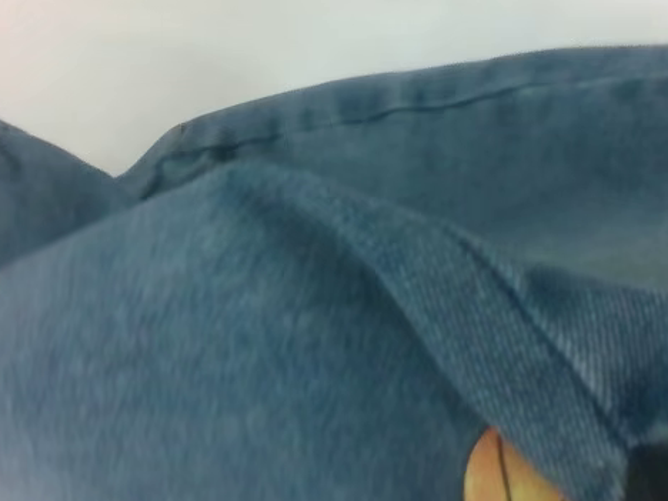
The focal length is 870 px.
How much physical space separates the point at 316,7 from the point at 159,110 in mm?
116

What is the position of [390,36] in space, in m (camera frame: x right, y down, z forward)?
(0.027, -0.101, 0.411)

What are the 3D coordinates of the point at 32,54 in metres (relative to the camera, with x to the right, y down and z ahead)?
(-0.212, -0.138, 0.629)

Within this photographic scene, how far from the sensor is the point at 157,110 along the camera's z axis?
1.670 feet

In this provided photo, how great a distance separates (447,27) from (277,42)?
0.359 feet

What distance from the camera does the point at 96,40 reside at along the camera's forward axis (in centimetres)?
58.3

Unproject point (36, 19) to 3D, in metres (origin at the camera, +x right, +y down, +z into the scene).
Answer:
(-0.215, -0.167, 0.648)

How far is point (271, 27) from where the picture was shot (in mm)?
470

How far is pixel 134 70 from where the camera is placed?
0.54m

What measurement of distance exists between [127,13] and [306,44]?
0.579 feet

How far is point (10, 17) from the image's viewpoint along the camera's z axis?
0.68 metres

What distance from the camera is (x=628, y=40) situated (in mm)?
332

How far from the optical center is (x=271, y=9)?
1.564 feet

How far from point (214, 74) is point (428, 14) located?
14.0cm

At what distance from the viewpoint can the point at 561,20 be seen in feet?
1.15

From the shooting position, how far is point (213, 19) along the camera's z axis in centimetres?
50.7

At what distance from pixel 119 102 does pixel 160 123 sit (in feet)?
0.17
